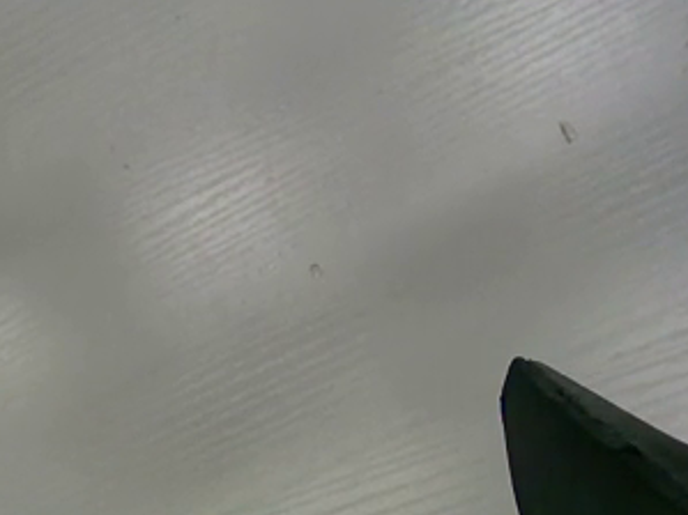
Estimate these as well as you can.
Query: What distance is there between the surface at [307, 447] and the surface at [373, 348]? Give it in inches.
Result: 1.7 in
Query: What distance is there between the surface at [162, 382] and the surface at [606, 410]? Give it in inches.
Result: 8.9 in
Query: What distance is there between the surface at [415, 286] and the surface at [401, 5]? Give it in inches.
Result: 3.6 in
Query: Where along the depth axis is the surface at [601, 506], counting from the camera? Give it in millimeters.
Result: 107 mm
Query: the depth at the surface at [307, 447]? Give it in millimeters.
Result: 314 mm
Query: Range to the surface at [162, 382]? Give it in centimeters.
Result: 32.0 cm
